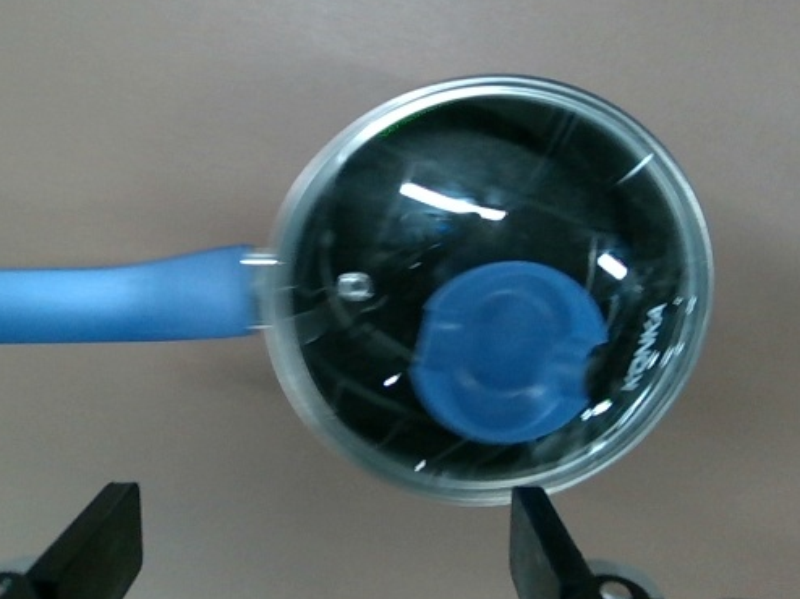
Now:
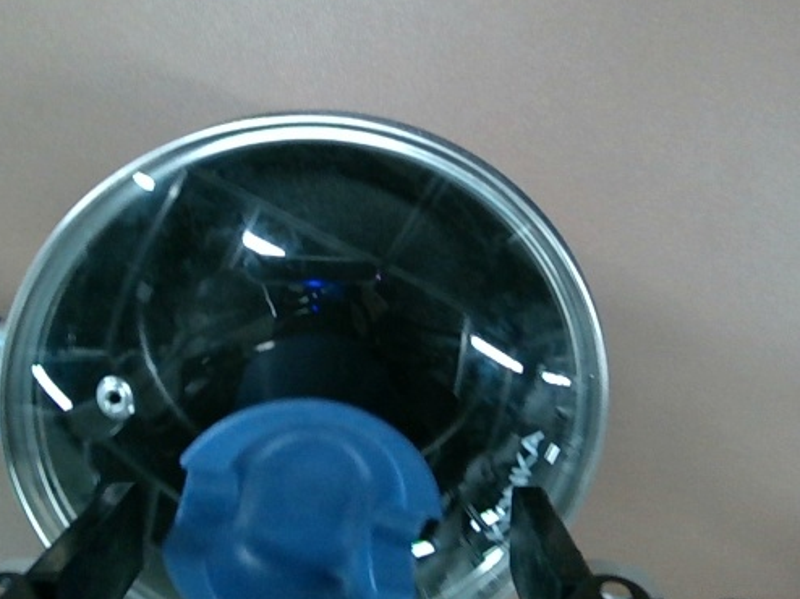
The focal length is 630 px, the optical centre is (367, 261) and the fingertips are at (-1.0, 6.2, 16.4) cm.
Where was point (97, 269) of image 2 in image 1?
[340, 195]
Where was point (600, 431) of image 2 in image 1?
[707, 307]
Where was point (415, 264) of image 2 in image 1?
[549, 197]
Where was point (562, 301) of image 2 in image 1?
[678, 212]
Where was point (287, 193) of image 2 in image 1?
[457, 145]
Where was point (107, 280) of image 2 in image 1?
[348, 203]
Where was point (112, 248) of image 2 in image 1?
[350, 180]
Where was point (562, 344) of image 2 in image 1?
[674, 246]
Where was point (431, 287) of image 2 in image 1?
[564, 214]
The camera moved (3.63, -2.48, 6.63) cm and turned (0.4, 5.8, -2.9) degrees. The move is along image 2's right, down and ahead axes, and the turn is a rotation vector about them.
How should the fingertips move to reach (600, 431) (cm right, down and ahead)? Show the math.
Match in image 1: (707, 307)
Lens distortion: small
Without the rotation = (707, 307) rotated by (-0.4, -5.8, 2.9) degrees = (626, 324)
Shift in y = 324 - 431 = -107 px
Pixels from centre = 324 - 261 = 63 px
Depth = (focal length * move down - pixels from centre * move ahead) / shift = (630 * (-2.48) - 63 * 6.63) / (-107) = (-1562.4 - 417.69) / (-107) = -1980.09 / (-107) = 18.5 cm
Right of the camera = (x - centre x) * depth / focal length = (600 - 367) * 18.5 / 630 = 6.8 cm
Down from the camera = (y - centre y) * depth / focal length = (431 - 261) * 18.5 / 630 = 5.0 cm
From the fingertips = (right, down, depth) - fingertips = (6.8, 5.0, 18.5) - (-1.0, 6.2, 16.4) = (7.8, -1.2, 2.1) cm
Would the fingertips close on that exact spot? no
